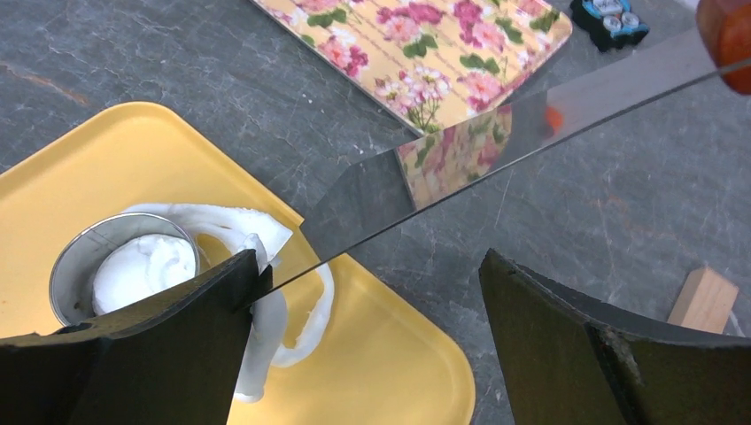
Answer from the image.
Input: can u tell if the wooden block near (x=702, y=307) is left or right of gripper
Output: right
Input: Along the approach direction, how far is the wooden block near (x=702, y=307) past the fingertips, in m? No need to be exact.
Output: ~0.03 m
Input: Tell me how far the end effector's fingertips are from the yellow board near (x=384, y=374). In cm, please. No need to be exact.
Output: ~11 cm
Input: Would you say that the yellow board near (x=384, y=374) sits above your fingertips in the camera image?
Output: no
